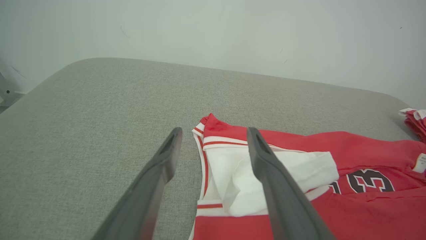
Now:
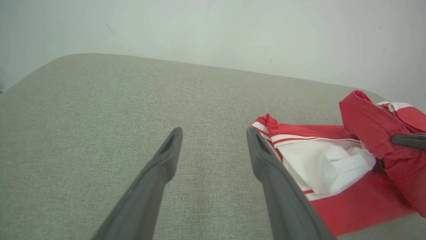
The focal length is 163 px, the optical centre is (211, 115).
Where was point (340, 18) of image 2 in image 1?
[359, 18]
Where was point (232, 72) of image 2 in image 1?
[246, 76]
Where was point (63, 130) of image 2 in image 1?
[79, 139]
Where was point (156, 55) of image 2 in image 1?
[168, 59]
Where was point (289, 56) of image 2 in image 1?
[304, 58]
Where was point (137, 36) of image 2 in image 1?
[150, 40]
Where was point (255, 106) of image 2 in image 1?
[272, 114]
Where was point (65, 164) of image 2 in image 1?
[82, 175]
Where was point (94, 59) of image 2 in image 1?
[108, 64]
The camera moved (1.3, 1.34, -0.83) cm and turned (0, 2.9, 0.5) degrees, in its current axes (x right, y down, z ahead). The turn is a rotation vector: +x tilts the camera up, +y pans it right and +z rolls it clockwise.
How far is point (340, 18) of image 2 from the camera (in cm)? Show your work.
In image 1: (359, 18)
Lens distortion: too large to triangulate
Estimated depth ≈ 54.8 cm
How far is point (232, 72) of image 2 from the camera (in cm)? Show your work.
In image 1: (246, 76)
Lens distortion: small
With the camera's turn undone = (246, 76) rotated by (0, -2.9, -0.5) degrees = (237, 76)
Disparity in x = 237 − 232 = 5 px, too small to triangulate
Estimated depth ≈ 43.4 cm
